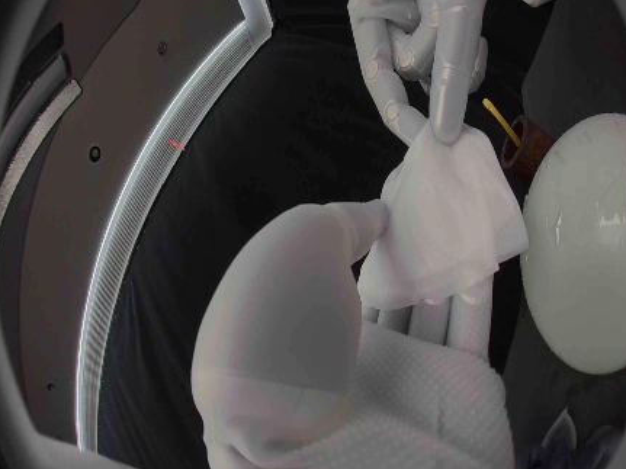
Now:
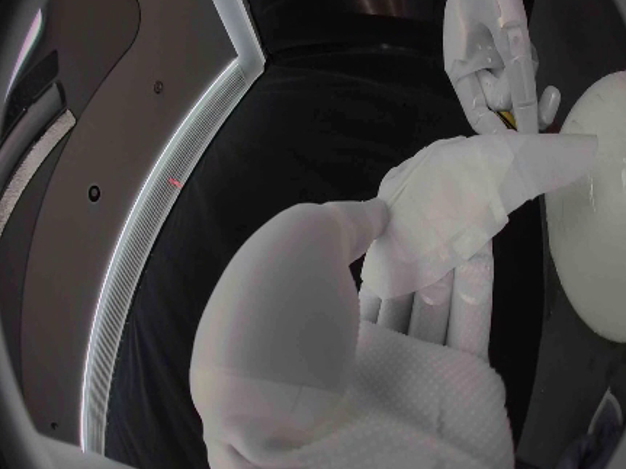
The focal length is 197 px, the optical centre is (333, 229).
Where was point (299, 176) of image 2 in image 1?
[300, 147]
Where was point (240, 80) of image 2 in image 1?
[246, 43]
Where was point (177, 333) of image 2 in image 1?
[174, 293]
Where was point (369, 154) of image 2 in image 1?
[371, 134]
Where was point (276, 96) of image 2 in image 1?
[282, 63]
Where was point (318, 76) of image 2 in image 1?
[326, 47]
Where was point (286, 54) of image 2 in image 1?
[295, 21]
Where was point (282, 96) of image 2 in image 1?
[288, 64]
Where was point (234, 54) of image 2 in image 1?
[241, 17]
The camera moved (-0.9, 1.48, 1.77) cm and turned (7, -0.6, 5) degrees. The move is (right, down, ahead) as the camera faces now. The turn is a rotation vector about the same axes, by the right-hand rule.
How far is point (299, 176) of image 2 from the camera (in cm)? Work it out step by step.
Same point in image 1: (300, 147)
Lens distortion: too large to triangulate
Depth: about 82.3 cm
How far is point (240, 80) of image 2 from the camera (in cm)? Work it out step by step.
Same point in image 1: (246, 43)
Lens distortion: too large to triangulate
Depth: about 118.0 cm
